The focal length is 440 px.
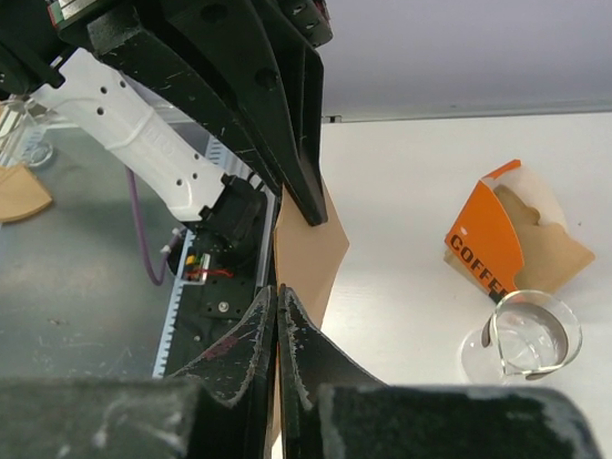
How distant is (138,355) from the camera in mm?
560

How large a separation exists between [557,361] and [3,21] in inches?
21.31

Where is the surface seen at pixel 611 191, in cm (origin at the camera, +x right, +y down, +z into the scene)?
(40.5, -5.1, 58.7)

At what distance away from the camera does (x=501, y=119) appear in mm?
674

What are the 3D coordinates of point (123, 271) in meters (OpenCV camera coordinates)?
(-0.269, 0.061, 0.628)

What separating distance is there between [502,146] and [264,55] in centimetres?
59.1

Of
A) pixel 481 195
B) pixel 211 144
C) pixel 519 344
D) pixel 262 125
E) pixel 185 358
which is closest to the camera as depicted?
pixel 262 125

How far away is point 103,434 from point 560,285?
1.765 feet

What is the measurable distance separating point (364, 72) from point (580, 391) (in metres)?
0.530

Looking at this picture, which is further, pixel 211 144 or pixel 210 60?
pixel 211 144

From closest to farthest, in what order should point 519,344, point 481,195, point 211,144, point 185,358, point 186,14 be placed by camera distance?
1. point 186,14
2. point 519,344
3. point 481,195
4. point 185,358
5. point 211,144

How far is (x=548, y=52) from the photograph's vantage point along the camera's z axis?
650mm

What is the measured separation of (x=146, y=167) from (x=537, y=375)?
0.422 m

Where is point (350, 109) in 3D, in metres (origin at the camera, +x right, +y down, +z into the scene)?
(0.078, -0.212, 0.772)

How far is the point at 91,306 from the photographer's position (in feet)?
1.986

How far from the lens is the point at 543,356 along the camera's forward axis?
0.414m

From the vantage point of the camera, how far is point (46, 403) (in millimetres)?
31

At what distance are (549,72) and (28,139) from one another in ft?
2.961

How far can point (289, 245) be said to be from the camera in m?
0.187

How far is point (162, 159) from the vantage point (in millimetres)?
437

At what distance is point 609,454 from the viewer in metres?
0.444

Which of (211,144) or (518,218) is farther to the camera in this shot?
(211,144)

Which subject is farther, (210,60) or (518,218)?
(518,218)
